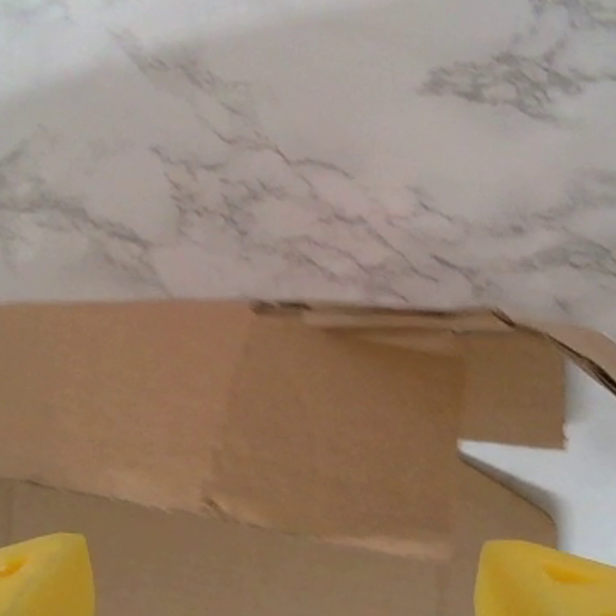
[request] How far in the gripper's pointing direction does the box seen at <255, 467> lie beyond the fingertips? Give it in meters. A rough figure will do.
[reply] 0.04
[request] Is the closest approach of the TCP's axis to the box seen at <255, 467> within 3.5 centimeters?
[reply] yep
